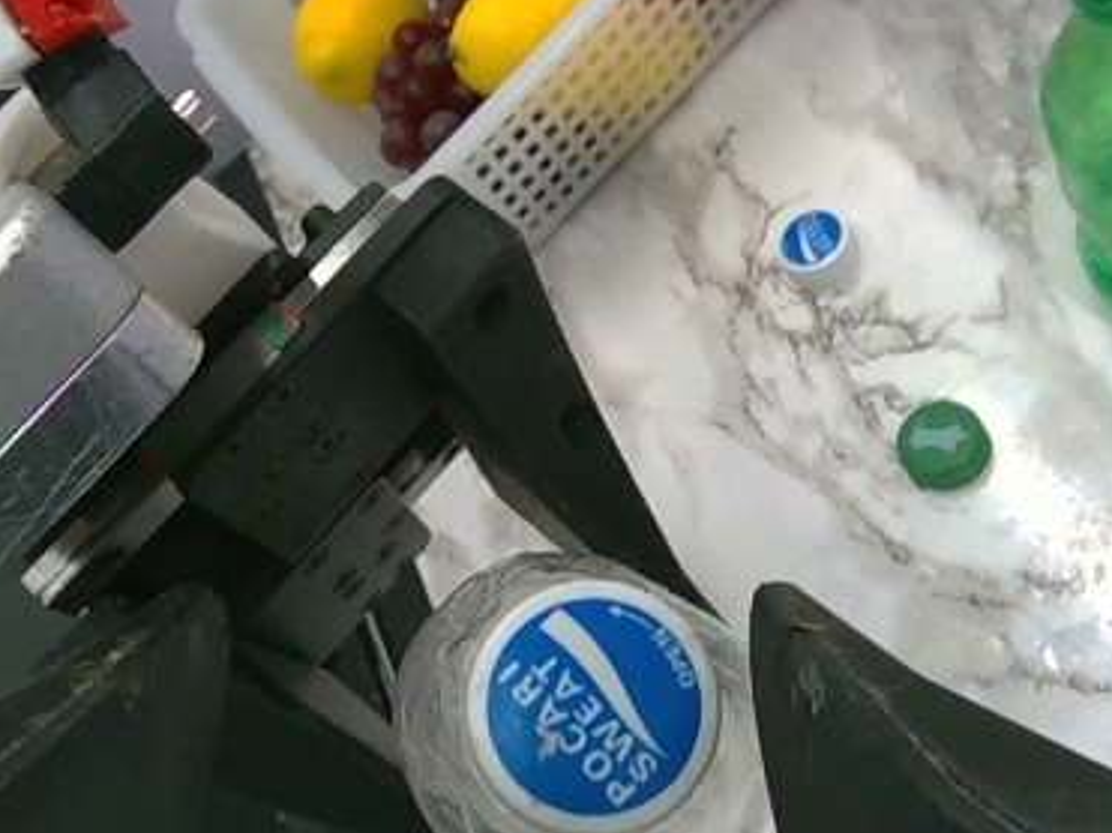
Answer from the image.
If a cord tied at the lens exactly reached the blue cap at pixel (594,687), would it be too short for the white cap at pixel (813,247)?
yes
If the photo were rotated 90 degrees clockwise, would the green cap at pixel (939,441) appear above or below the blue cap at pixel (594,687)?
below
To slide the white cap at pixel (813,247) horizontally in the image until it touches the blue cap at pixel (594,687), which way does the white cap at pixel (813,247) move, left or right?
left
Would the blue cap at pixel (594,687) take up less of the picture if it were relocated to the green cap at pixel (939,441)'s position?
yes
